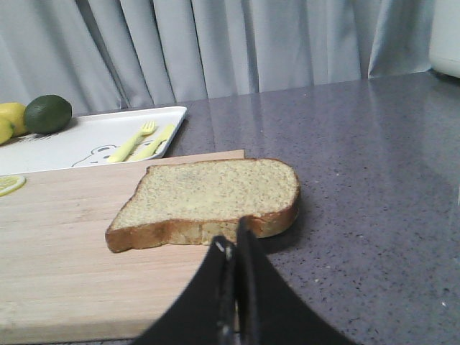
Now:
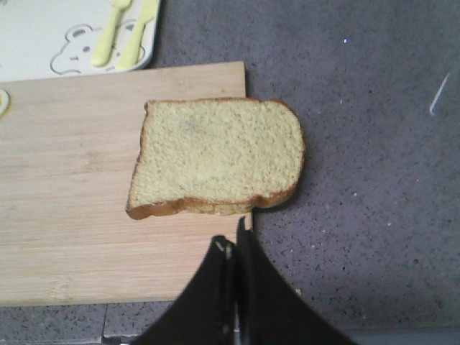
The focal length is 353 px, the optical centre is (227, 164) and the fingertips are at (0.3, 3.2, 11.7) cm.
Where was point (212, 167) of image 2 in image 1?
[203, 199]
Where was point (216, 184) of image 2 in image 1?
[205, 209]
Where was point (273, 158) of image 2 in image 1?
[266, 191]
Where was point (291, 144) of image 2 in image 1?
[285, 182]
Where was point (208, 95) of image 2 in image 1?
[207, 159]
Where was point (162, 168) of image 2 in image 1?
[152, 203]
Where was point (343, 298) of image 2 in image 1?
[360, 330]
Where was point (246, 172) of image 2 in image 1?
[237, 200]
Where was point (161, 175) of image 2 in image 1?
[150, 207]
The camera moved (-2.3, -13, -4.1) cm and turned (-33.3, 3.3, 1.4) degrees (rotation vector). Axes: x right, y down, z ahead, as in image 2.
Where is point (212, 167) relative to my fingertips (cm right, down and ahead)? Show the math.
Match in image 1: (203, 199)
Lens distortion: small
Without the rotation = (203, 199) rotated by (33.3, -3.3, -1.4) degrees = (176, -20)
Parallax in y = -20 − 167 = -187 px
Pixels from centre = -20 − 164 = -184 px
Depth = (focal length × move down − pixels from centre × move ahead) ÷ parallax = (353 × (-13) − (-184) × (-4.1)) ÷ (-187) = (-4589 − 754.4) ÷ (-187) = -5343.4 ÷ (-187) = 28.6 cm
Right of the camera = (x − centre x) × depth ÷ focal length = (212 − 227) × 28.6 ÷ 353 = -1.2 cm
Down from the camera = (y − centre y) × depth ÷ focal length = (167 − 164) × 28.6 ÷ 353 = 0.2 cm
From the fingertips = (right, down, depth) − fingertips = (-1.2, 0.2, 28.6) − (0.3, 3.2, 11.7) = (-1.5, -3.0, 16.9) cm
Between the fingers? no
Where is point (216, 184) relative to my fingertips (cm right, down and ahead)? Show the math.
Match in image 1: (205, 209)
Lens distortion: small
Without the rotation = (205, 209) rotated by (33.3, -3.3, -1.4) degrees = (179, -8)
Parallax in y = -8 − 184 = -192 px
Pixels from centre = -8 − 164 = -172 px
Depth = (focal length × move down − pixels from centre × move ahead) ÷ parallax = (353 × (-13) − (-172) × (-4.1)) ÷ (-192) = (-4589 − 705.2) ÷ (-192) = -5294.2 ÷ (-192) = 27.6 cm
Right of the camera = (x − centre x) × depth ÷ focal length = (216 − 227) × 27.6 ÷ 353 = -0.9 cm
Down from the camera = (y − centre y) × depth ÷ focal length = (184 − 164) × 27.6 ÷ 353 = 1.6 cm
From the fingertips = (right, down, depth) − fingertips = (-0.9, 1.6, 27.6) − (0.3, 3.2, 11.7) = (-1.2, -1.6, 15.9) cm
Between the fingers? no
